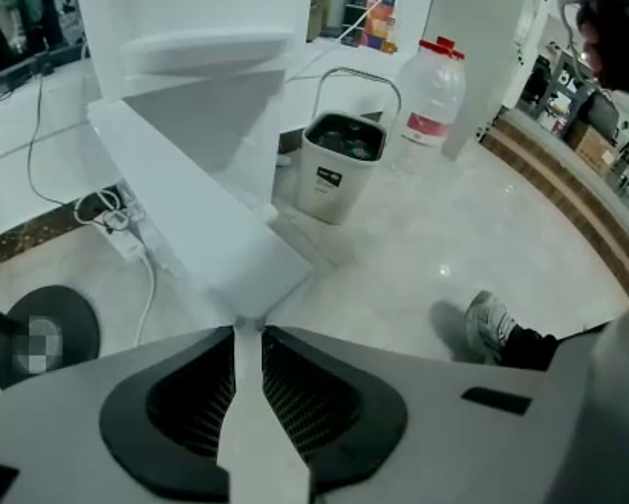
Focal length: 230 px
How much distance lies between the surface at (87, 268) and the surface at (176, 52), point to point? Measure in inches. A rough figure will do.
21 inches
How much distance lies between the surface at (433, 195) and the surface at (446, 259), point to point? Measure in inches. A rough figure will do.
12 inches
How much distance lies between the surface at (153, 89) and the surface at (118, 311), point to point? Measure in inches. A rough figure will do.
17 inches
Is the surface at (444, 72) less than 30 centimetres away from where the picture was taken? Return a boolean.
False
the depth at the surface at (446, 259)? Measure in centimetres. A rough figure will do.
69 centimetres
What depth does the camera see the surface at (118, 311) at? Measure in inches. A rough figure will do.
15 inches
